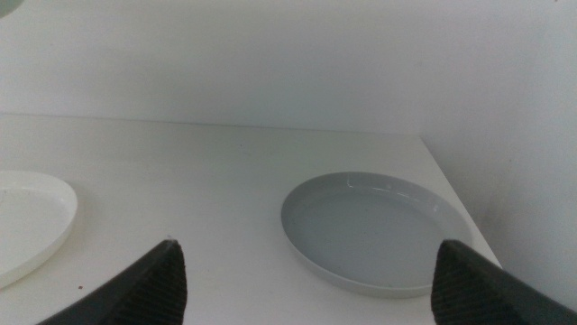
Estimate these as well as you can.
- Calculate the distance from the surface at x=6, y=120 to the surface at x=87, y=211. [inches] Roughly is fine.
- About 11 inches.
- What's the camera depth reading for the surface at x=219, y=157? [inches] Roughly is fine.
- It's 21 inches away.
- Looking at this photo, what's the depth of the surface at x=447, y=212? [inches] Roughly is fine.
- Estimated at 17 inches.
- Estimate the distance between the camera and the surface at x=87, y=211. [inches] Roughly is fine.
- It's about 16 inches away.
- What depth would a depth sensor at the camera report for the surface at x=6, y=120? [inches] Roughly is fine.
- That's 23 inches.
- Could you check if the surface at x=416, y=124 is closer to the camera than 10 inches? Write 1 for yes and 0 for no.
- 0
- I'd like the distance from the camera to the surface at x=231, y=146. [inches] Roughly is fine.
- The surface at x=231, y=146 sits about 22 inches away.
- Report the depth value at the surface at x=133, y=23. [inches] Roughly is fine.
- Roughly 22 inches.
